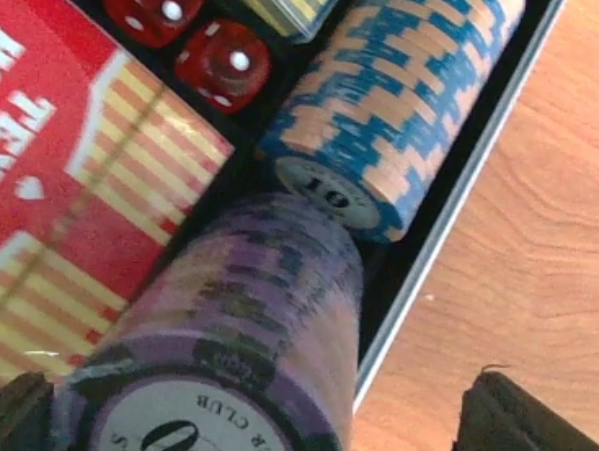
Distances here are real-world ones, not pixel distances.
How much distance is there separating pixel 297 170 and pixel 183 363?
0.074 metres

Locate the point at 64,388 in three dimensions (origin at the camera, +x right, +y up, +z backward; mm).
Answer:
(-31, -21, -84)

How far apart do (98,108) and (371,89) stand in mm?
58

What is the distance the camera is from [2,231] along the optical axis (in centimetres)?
11.0

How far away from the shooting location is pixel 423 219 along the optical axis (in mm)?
164

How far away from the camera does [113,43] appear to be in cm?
12.0

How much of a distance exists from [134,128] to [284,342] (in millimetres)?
58

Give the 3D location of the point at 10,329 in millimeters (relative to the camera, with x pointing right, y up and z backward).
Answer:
(-52, -19, -112)

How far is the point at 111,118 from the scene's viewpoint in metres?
0.120

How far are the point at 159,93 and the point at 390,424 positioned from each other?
0.130 m

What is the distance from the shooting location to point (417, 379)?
0.209 metres

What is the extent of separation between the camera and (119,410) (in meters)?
0.084

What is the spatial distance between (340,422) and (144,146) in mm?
67

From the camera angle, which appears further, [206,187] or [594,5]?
[594,5]

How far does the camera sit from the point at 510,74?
0.177 m

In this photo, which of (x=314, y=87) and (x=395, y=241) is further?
(x=395, y=241)

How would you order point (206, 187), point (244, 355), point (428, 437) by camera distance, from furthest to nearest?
point (428, 437) > point (206, 187) > point (244, 355)

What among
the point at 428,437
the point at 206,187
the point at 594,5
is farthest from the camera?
the point at 594,5

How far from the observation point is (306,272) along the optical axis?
0.113 metres

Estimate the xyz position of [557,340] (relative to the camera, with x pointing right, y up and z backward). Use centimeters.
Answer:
(9.6, -4.3, -25.0)

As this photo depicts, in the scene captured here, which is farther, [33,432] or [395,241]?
[395,241]

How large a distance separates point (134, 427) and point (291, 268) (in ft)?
0.127

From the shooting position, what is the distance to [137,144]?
0.123m
